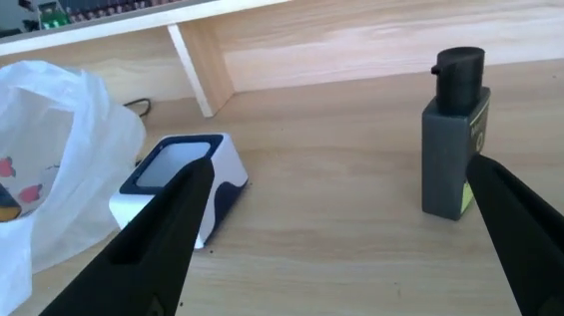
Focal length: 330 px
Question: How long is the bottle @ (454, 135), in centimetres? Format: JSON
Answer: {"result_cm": 13.2}

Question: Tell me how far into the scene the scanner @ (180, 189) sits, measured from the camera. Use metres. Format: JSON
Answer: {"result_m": 0.099}

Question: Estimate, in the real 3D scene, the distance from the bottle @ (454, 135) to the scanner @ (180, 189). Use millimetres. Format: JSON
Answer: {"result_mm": 195}

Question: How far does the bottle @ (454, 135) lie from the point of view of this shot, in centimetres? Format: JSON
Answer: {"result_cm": 23.1}

